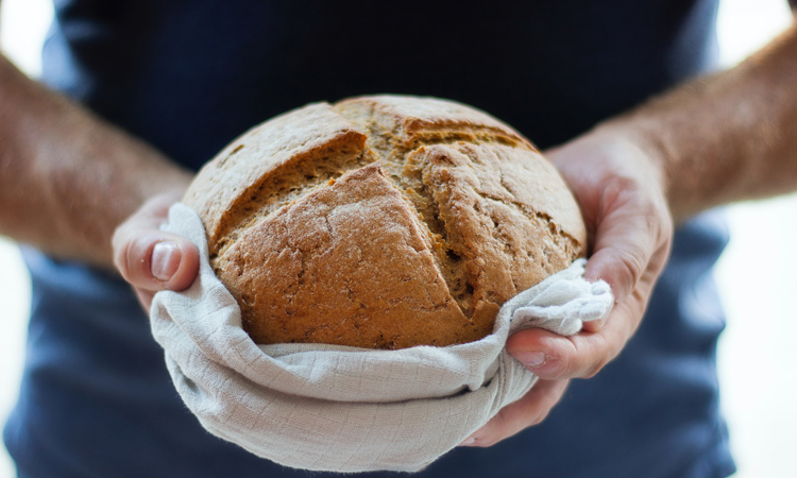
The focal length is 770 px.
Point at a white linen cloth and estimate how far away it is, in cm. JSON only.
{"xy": [349, 379], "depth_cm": 37.1}
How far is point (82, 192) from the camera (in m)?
0.58
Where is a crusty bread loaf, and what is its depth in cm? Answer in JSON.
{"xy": [382, 223], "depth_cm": 39.0}
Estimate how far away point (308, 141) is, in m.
0.43
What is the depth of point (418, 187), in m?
0.42
